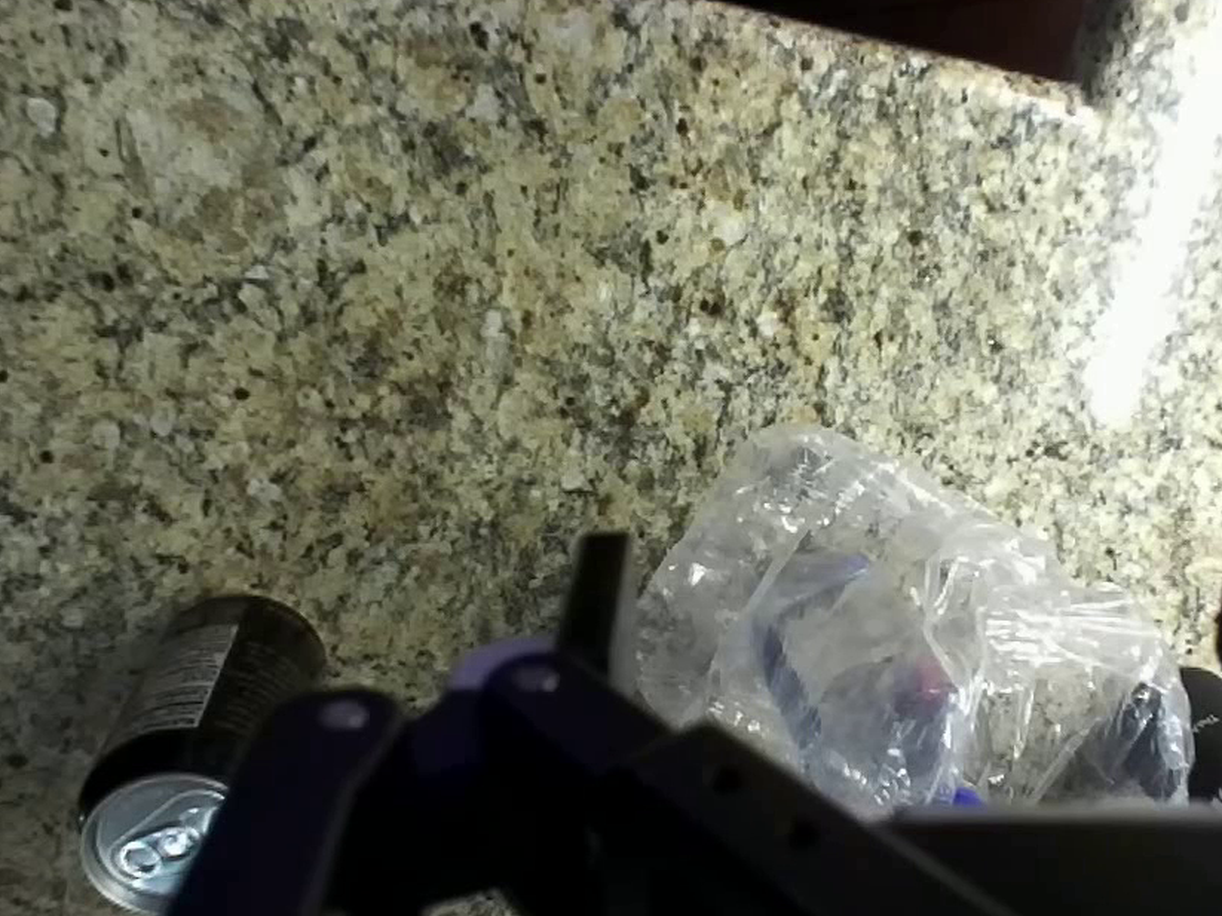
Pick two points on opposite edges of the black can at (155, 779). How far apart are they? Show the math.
Physical size ~ 12.4 cm
Edges: (87, 880), (278, 602)
Size in pixels = sqrt((278 - 87)**2 + (880 - 602)**2) = 337 px
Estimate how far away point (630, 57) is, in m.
0.41
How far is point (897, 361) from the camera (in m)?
0.48
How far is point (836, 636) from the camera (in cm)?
43.6
